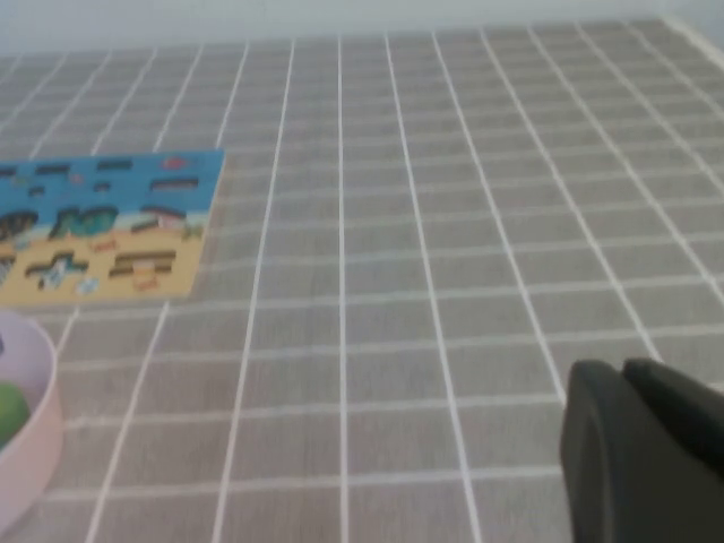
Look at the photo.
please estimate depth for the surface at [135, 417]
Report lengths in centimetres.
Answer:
30.6 cm
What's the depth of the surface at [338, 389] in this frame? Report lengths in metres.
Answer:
0.313 m
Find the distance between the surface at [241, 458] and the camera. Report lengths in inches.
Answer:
11.2 in
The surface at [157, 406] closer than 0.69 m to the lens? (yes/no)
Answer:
yes
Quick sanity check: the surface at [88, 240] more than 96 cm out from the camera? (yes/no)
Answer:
no
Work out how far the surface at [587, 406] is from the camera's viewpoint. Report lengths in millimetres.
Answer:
105 mm
